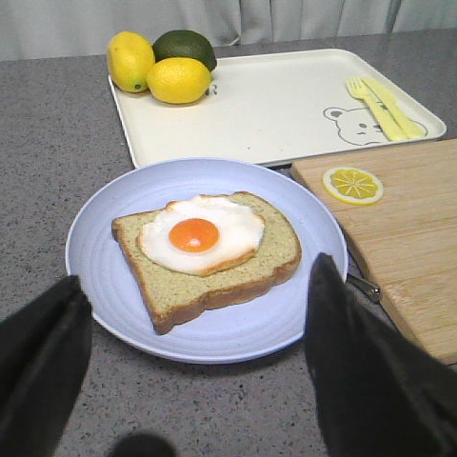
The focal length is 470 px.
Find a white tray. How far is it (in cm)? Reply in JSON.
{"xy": [274, 109], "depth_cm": 60.9}
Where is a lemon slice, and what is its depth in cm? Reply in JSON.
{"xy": [354, 186], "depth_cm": 45.9}
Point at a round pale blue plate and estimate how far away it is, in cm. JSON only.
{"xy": [248, 330], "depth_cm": 34.7}
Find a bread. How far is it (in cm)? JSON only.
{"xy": [174, 295], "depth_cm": 34.5}
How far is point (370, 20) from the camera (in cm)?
82.8
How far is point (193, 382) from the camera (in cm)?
31.9
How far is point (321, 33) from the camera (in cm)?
81.6
